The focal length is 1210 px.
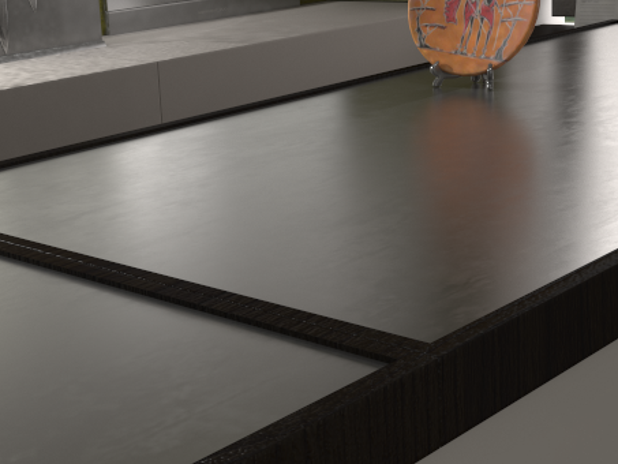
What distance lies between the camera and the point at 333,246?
2.91 feet

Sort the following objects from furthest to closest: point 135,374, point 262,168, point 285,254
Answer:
1. point 262,168
2. point 285,254
3. point 135,374

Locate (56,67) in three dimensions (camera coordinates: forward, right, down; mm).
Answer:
(2261, -479, -312)

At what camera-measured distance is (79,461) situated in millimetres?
565

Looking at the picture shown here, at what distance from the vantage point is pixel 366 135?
1.27 meters

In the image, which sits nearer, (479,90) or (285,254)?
(285,254)

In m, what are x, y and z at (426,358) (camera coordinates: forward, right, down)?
(0.66, 0.06, 0.07)

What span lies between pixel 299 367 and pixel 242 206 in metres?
0.36

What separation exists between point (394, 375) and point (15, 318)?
0.86 feet

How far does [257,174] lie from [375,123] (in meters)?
0.25

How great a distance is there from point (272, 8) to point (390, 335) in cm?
253

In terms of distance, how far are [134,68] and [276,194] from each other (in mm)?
1256

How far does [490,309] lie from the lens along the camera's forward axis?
75 centimetres

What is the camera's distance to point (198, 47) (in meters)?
2.46

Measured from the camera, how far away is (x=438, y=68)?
60.8 inches

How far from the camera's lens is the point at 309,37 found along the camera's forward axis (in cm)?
259

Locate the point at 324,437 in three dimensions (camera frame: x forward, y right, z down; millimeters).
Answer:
(596, 7, 100)

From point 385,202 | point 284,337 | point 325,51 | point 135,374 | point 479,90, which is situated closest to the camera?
point 135,374

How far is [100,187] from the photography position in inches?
43.3

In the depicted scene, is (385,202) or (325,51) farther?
(325,51)

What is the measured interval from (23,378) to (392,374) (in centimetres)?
20

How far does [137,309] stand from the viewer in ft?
2.53

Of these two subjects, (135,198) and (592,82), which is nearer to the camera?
(135,198)
